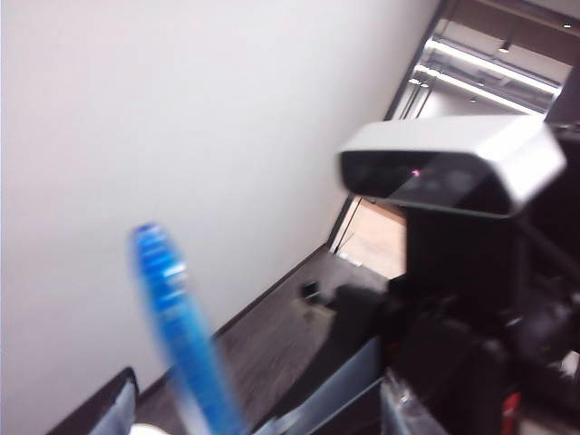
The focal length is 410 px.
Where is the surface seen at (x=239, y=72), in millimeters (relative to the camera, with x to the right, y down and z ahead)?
(-138, -348, 979)

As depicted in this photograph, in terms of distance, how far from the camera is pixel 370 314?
16.9 cm

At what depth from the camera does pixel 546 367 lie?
141 mm

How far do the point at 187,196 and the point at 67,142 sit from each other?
1.252 feet

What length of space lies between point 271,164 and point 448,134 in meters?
1.244

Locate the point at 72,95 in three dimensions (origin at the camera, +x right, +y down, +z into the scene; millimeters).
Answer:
(-343, -187, 629)

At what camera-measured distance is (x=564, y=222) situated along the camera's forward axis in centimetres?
18.2

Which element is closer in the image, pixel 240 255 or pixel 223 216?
pixel 223 216

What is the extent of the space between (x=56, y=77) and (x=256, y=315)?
1.610 m

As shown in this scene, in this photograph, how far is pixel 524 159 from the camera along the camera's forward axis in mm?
126

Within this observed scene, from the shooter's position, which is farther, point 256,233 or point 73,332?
point 256,233

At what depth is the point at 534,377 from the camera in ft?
0.473

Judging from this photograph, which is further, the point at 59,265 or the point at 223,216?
the point at 223,216

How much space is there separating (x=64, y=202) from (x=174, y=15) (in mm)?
378

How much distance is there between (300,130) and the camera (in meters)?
1.437

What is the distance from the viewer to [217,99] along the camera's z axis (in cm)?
95.1

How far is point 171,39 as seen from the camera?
74.8 cm
